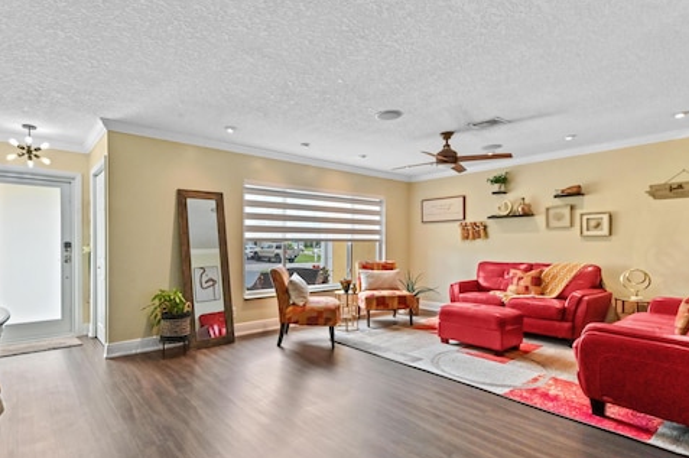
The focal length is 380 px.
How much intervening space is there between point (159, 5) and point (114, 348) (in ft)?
11.2

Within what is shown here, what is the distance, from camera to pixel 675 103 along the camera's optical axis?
4.03m

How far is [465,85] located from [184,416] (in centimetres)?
347

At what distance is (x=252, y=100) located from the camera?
3620mm

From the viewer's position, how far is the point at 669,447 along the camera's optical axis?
2.36m

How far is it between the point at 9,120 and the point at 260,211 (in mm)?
2996

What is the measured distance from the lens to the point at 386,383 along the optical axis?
3.33 m

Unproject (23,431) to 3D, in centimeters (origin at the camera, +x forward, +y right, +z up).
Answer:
(225, -211, -133)

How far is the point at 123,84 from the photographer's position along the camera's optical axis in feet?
10.4

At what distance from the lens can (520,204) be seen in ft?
20.3

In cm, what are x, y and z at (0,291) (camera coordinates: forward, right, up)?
(425, -420, -76)

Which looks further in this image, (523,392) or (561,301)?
(561,301)

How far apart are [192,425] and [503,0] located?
321 centimetres

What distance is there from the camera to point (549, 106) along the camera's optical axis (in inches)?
159

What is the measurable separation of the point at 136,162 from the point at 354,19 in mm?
3072

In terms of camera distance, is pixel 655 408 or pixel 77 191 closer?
pixel 655 408

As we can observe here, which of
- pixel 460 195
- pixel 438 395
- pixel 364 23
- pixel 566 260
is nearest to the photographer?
pixel 364 23

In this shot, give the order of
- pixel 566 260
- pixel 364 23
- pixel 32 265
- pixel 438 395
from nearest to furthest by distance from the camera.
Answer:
pixel 364 23 → pixel 438 395 → pixel 32 265 → pixel 566 260

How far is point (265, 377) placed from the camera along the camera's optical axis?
3378 mm

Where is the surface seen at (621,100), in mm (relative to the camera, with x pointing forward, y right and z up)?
(3917, 2565, 1184)

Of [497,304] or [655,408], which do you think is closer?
[655,408]

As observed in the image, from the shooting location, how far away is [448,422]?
2.62 metres

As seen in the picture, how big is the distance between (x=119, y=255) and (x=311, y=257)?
2985mm
